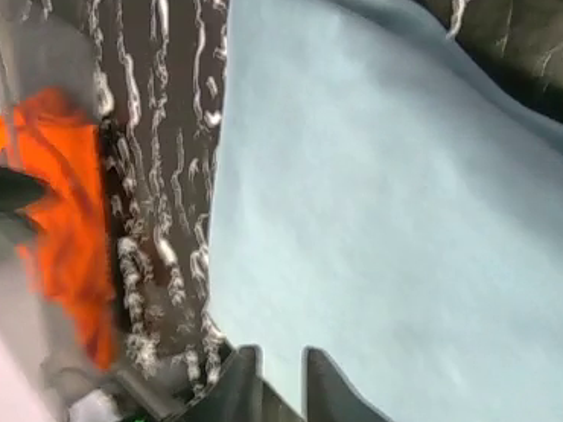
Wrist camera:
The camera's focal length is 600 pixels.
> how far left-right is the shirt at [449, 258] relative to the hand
right 6.5 centimeters
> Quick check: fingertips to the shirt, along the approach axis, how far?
~7.3 centimeters
